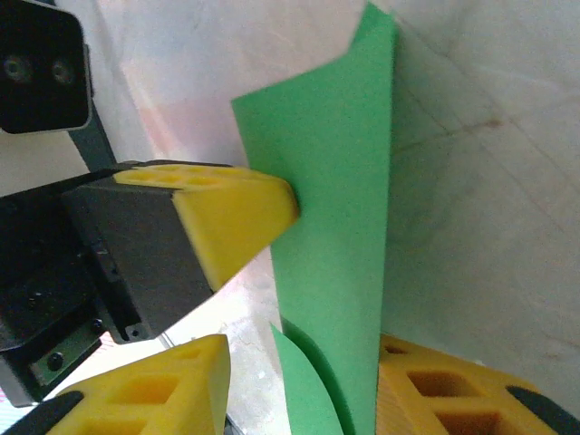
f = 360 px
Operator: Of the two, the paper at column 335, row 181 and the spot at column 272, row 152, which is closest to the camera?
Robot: paper at column 335, row 181
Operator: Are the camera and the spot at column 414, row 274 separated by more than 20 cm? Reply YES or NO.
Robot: NO
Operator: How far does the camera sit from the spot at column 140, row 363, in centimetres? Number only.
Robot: 7.4
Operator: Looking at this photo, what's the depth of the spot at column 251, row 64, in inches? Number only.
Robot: 4.9
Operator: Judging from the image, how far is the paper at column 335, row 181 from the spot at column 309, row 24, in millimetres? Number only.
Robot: 44
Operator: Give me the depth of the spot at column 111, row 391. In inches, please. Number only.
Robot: 2.5
